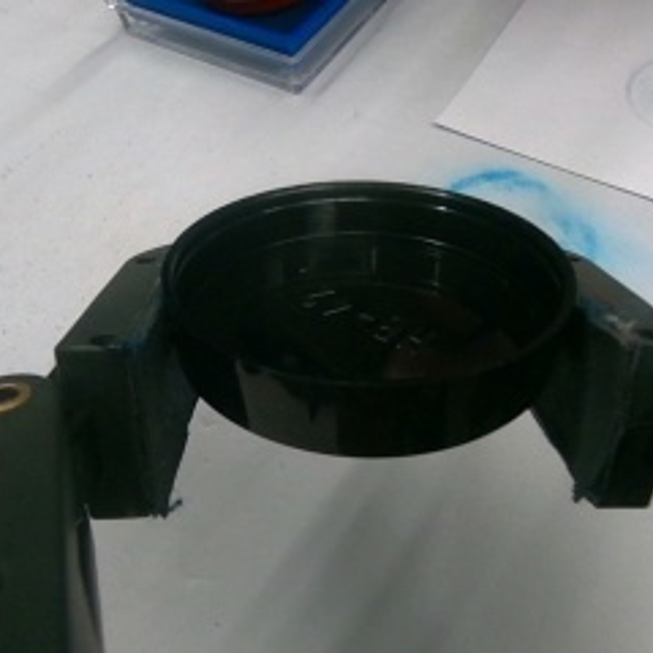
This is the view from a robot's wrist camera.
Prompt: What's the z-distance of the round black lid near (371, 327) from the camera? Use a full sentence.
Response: From the lens, the round black lid near (371, 327) is about 10.1 cm away.

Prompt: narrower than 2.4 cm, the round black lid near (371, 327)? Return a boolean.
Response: false

